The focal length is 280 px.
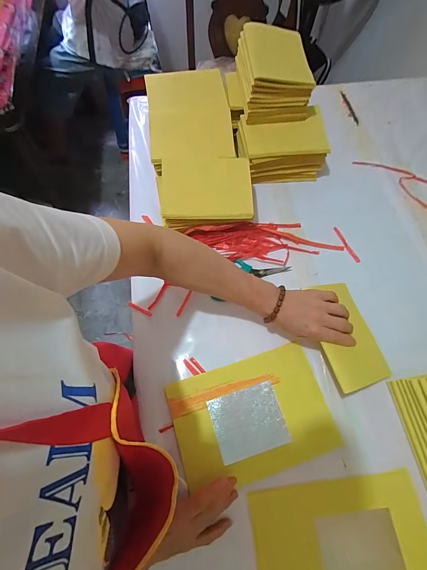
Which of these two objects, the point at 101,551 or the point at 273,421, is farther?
the point at 273,421

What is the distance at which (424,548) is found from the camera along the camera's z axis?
0.361m

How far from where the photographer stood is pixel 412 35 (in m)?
1.475

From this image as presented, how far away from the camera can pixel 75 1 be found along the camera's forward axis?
1125 mm

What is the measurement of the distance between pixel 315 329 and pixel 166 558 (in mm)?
351

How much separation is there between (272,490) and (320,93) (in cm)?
86.3

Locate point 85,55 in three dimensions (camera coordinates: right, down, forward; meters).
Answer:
(-0.551, -0.990, 1.203)

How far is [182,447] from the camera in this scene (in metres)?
0.402

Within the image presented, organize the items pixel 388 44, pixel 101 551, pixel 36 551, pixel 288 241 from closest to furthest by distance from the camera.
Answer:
pixel 36 551 → pixel 101 551 → pixel 288 241 → pixel 388 44

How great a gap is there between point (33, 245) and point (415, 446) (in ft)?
1.738

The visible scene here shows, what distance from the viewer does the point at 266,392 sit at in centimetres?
43.5

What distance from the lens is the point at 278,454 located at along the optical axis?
403 mm

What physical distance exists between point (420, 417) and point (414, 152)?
0.582 metres

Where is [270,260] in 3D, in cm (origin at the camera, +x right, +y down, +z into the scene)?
(10.7, -4.6, 52.4)

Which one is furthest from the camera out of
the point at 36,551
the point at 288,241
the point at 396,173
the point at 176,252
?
the point at 396,173

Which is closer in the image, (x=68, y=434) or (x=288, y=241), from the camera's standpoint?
(x=68, y=434)

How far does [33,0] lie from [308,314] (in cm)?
164.3

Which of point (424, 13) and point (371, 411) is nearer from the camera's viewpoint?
point (371, 411)

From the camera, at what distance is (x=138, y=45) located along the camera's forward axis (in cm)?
131.9

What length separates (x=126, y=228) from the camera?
31.1 cm

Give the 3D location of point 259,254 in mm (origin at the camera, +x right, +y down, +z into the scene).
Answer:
(86, -58, 528)

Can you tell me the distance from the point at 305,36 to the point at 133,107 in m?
1.423

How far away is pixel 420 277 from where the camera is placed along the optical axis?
0.474 m
